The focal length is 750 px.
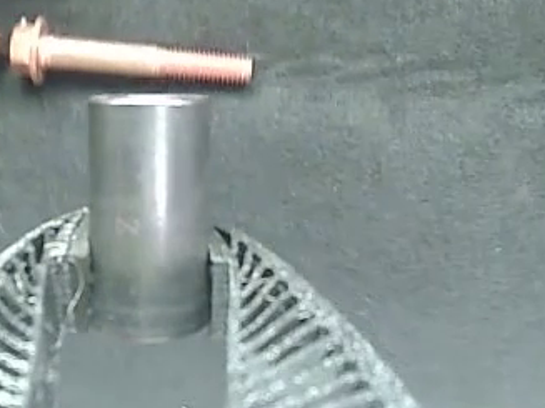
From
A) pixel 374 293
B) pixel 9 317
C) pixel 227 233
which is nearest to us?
pixel 9 317

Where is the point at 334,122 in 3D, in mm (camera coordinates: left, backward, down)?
(-19, -240, -26)

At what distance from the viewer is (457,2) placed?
0.246m

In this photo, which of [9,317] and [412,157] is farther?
[412,157]

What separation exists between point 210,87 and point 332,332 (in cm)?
14.7

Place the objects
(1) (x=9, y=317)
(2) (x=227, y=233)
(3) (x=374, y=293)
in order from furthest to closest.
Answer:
(3) (x=374, y=293) → (2) (x=227, y=233) → (1) (x=9, y=317)

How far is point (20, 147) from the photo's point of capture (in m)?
0.233

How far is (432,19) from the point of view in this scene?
245mm

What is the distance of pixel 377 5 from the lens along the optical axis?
24.4 cm

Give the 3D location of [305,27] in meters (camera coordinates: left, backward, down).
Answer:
(-0.011, -0.242, -0.057)

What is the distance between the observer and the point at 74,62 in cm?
23.0

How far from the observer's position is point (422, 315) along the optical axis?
236 mm

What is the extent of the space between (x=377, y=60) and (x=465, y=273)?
0.071 m

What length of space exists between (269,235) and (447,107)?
0.069 m

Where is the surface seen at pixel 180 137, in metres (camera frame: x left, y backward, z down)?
(0.014, -0.114, -0.010)

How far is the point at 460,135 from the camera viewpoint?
0.242 meters

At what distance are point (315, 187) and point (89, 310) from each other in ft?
0.417

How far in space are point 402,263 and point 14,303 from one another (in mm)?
151

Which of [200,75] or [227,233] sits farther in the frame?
[200,75]

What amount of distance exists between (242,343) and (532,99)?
0.172 meters

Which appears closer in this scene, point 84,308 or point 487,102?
point 84,308

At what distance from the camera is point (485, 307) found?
0.237 meters

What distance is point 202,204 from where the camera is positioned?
120 mm
